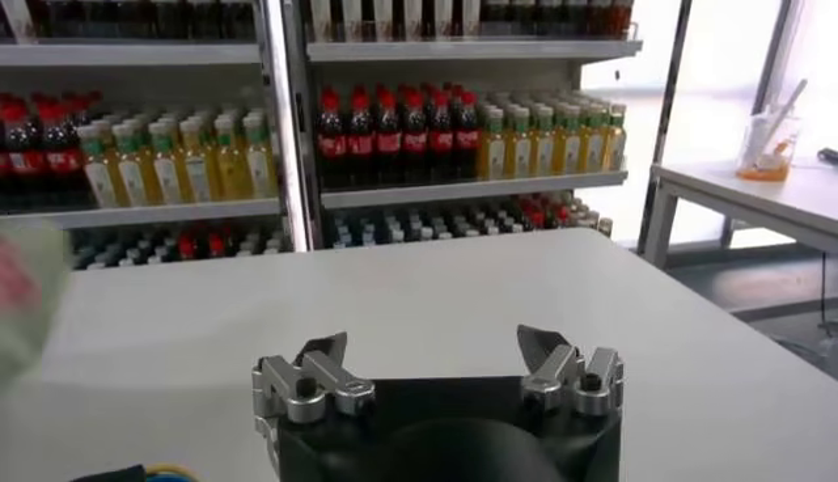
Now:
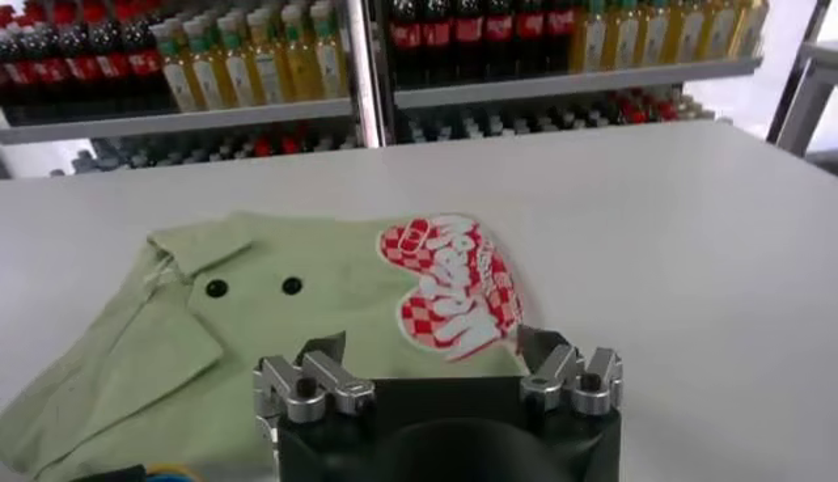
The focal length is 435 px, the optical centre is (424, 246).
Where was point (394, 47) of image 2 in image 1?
[322, 155]
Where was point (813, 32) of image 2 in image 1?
[659, 155]
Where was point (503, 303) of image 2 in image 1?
hidden
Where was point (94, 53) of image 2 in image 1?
[9, 149]
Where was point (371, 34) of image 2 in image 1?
[300, 142]
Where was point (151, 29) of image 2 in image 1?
[76, 130]
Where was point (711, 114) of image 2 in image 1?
[596, 215]
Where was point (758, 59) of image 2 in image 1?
[624, 173]
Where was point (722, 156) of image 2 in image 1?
[594, 258]
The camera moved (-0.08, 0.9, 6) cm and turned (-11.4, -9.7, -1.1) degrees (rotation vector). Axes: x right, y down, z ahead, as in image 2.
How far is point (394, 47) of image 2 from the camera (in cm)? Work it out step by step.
Match in image 1: (322, 155)
Lens distortion: small
Corrected for the turn = (322, 155) rotated by (11.4, 9.7, 1.1) degrees = (396, 62)
Shift in y = 62 − 47 = 15 px
Pixels from centre = 62 − 246 = -184 px
Depth = (focal length × move down − pixels from centre × move ahead) ÷ shift = (435 × 0.9 − (-184) × 6) ÷ 15 = (391.5 − (-1104)) ÷ 15 = 1495.5 ÷ 15 = 99.7 cm
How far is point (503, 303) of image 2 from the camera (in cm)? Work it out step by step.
Match in image 1: hidden, so can't triangulate
Depth ≈ 29.8 cm
